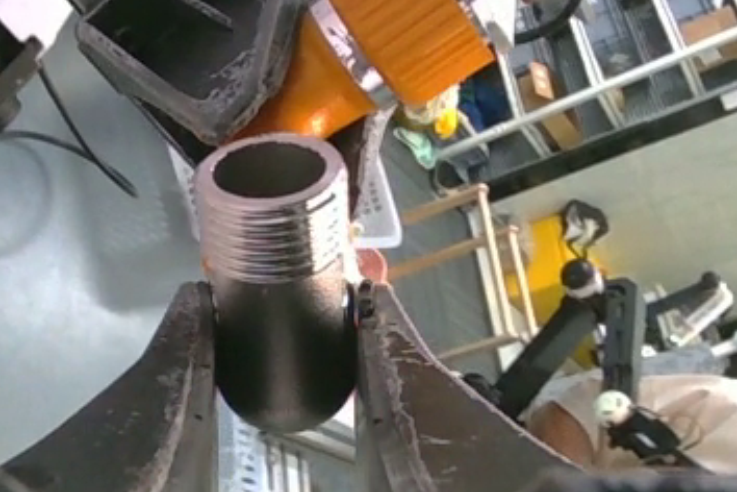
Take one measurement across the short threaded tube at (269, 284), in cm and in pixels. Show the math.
Actual span ~ 1.9 cm
Opposite edges: (213, 289), (354, 277)
Apparent span = sqrt((354 - 213)**2 + (289 - 277)**2) = 142 px
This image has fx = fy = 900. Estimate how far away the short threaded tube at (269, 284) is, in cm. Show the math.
Distance from the camera = focal length * actual span / apparent span = 900 * 1.9 / 142 = 12.0 cm
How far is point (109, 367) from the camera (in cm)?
71.5
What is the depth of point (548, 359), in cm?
105.7
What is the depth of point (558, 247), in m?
4.55
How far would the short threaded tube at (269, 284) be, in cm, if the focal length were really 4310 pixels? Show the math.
Distance from the camera = focal length * actual span / apparent span = 4310 * 1.9 / 142 = 57.7 cm
